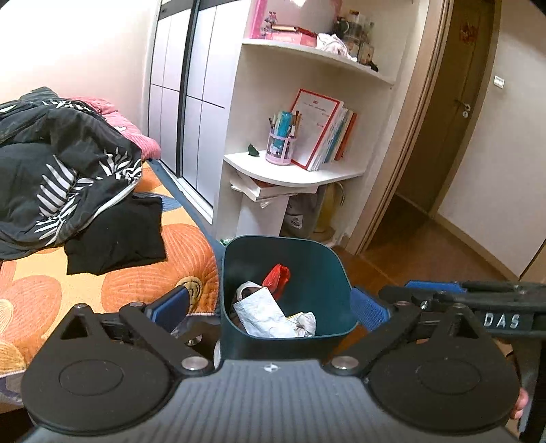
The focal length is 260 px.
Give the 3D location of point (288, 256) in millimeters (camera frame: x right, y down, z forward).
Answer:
(32, 59, 546)

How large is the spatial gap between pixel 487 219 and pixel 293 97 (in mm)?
1842

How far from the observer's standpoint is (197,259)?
0.508 metres

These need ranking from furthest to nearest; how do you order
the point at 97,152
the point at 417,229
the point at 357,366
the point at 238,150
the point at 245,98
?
the point at 417,229
the point at 238,150
the point at 245,98
the point at 97,152
the point at 357,366

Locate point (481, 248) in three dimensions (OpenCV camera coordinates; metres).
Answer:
(1.751, 0.164, 1.630)

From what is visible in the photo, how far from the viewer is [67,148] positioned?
44.7cm

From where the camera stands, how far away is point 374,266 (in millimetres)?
1250

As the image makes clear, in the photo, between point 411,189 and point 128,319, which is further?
point 411,189

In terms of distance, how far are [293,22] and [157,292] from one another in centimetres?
91.8

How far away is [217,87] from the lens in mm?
889

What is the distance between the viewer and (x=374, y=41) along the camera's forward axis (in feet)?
2.567

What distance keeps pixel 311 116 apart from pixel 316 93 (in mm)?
165

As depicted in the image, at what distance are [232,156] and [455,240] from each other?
1869 mm

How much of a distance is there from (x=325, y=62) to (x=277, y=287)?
0.860 metres

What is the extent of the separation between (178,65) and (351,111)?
863 mm

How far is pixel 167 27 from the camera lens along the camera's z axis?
101.6cm

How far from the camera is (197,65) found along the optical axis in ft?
3.123

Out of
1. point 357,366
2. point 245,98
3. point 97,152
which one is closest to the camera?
point 357,366

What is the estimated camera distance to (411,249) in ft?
4.795

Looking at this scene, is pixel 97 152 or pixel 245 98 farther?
pixel 245 98

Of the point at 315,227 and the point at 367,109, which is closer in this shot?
the point at 367,109

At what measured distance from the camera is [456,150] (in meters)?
1.604

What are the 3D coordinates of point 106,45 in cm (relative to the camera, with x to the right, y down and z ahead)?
(-104.2, -115.0, 103.9)
